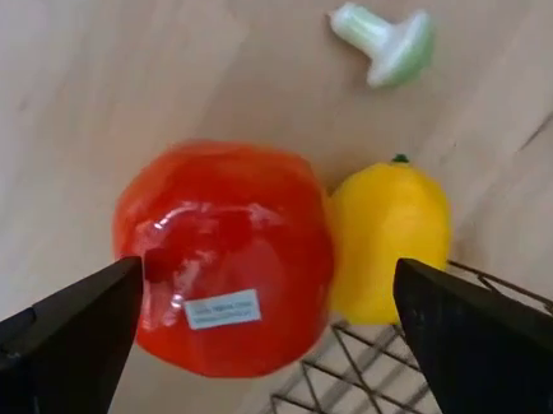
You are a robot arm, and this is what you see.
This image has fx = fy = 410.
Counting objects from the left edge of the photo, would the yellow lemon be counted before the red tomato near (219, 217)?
no
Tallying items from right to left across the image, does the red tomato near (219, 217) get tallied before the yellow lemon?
no
